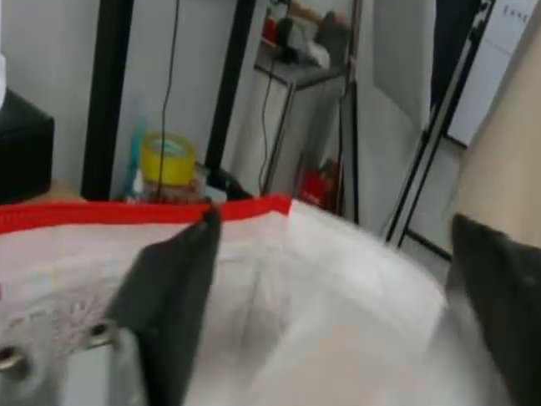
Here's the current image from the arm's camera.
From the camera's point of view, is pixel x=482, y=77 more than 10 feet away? no
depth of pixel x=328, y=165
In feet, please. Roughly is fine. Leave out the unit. 9
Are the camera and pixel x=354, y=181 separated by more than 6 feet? yes
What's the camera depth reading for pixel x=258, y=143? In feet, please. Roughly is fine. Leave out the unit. 6
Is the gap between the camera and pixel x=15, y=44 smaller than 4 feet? yes
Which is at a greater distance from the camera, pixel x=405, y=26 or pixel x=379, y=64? pixel x=379, y=64
